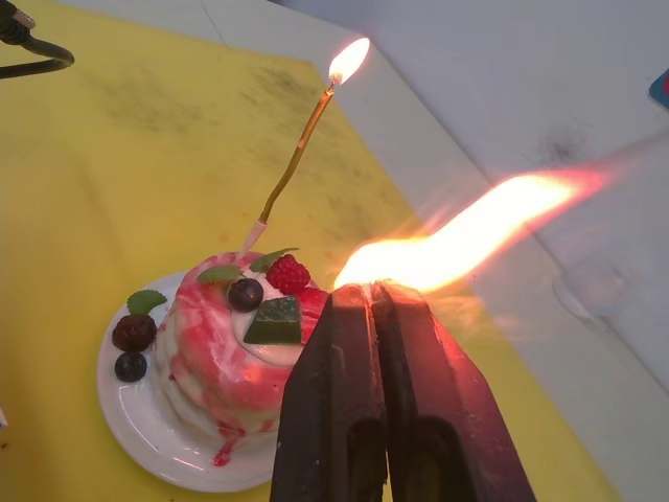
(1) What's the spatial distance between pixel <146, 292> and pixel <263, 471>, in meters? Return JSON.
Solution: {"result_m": 0.112}
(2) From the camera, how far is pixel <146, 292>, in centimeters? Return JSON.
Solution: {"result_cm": 22.4}
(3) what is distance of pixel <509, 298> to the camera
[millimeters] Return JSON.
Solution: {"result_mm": 477}
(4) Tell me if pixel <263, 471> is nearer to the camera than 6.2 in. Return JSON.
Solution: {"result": false}
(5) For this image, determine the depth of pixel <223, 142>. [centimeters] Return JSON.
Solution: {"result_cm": 37.0}
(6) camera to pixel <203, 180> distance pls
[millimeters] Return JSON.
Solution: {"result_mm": 327}
